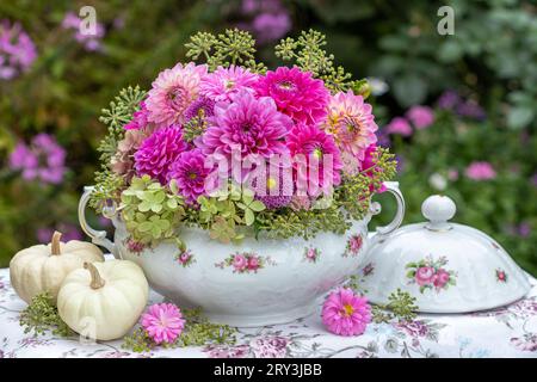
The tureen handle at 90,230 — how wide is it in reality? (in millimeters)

33 mm

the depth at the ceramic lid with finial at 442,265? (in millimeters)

1355 mm

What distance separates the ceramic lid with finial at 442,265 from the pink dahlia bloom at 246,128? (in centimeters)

28.1 cm

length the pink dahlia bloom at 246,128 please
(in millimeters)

92 mm

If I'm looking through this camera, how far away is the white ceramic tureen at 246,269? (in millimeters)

1250 mm

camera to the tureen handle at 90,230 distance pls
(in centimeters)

138.6 cm

